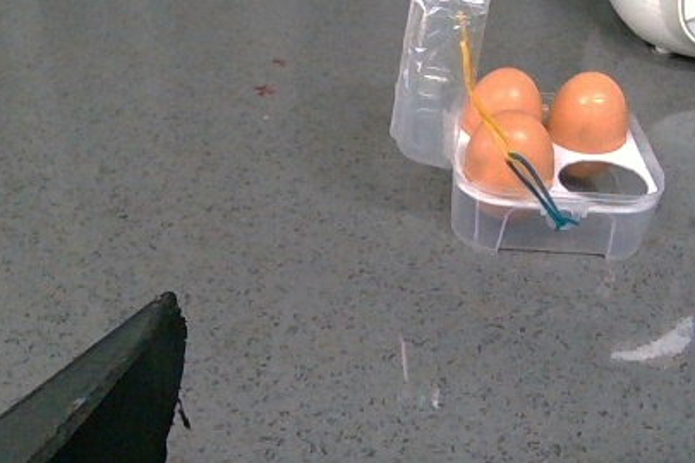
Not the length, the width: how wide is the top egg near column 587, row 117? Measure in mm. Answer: 38 mm.
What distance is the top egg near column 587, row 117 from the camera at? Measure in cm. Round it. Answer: 34 cm.
